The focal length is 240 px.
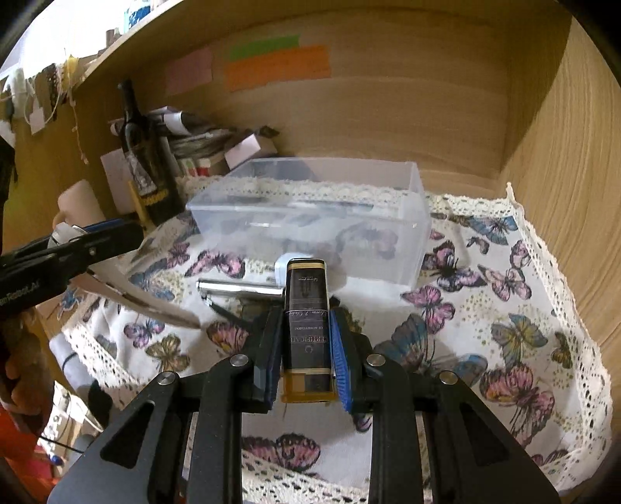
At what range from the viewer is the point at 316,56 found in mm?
294

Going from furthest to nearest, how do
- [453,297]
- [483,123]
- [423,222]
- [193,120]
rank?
[193,120] → [483,123] → [453,297] → [423,222]

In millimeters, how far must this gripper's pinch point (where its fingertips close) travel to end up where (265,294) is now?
97

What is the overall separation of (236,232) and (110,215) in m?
0.38

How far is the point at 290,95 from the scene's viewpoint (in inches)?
13.93

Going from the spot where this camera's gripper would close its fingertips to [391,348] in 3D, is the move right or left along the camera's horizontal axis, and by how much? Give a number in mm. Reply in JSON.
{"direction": "right", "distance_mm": 68}

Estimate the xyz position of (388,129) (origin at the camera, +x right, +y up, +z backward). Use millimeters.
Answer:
(141, 217, -346)

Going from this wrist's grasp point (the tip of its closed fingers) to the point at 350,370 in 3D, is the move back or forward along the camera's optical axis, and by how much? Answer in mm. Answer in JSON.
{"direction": "back", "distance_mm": 59}

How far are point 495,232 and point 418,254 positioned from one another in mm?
185

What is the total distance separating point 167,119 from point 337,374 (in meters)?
0.44

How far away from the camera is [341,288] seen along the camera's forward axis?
0.23 m

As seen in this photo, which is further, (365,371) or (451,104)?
(451,104)

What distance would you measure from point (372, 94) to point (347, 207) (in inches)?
7.96

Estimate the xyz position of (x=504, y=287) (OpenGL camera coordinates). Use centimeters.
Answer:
(21.8, -3.2, -19.3)

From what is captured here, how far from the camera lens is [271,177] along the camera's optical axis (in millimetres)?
371

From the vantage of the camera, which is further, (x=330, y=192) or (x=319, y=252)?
(x=330, y=192)

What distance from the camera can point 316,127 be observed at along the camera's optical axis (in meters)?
0.38

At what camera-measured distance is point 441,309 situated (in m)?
0.19

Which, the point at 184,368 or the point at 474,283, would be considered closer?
the point at 184,368

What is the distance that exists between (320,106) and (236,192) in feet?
0.68

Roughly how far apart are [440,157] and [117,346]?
0.53 metres

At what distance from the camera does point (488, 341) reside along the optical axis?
146 millimetres

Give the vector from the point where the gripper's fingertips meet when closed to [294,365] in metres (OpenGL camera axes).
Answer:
(-0.005, -0.010, 0.032)

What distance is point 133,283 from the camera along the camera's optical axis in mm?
258

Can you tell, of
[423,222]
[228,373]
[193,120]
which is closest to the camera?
[228,373]

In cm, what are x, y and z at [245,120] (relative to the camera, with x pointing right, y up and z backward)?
(-11.5, 27.1, -40.7)

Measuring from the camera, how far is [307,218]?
8.13 inches
